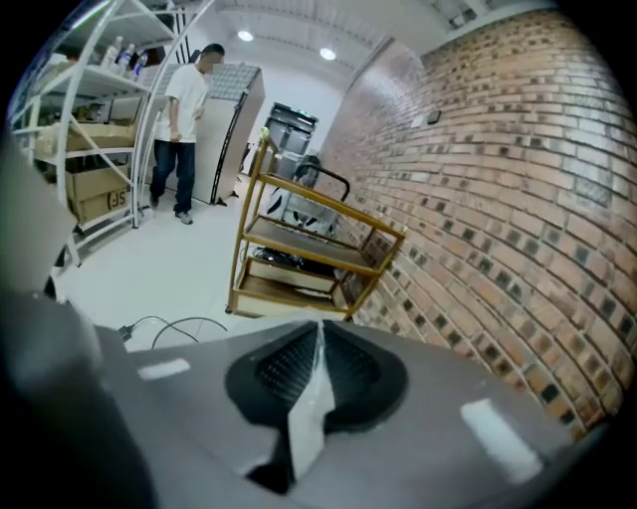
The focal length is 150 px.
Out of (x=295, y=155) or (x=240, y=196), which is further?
(x=295, y=155)

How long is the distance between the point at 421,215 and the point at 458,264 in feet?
0.965

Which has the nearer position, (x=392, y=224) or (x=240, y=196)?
(x=392, y=224)

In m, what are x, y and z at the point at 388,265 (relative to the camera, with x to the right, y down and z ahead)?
(0.353, 0.075, 0.737)

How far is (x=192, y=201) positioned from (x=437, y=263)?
2.386m

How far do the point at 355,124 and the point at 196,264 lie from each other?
2615 mm

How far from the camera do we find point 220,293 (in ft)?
2.428

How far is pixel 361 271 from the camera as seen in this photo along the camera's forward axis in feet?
2.191

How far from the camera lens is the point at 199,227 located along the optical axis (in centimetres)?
116.7

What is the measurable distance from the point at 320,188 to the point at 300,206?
5.189 ft

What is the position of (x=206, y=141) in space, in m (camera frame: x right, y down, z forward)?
(-1.326, -1.286, 1.280)

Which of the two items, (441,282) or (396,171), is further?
(396,171)

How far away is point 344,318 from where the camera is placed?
816mm

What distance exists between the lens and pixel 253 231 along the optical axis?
0.558 m

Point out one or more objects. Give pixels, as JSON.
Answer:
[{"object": "person", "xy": [185, 128]}]

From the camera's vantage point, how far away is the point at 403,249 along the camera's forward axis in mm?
672

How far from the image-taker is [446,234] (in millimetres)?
481

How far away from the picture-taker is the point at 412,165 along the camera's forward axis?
0.714m
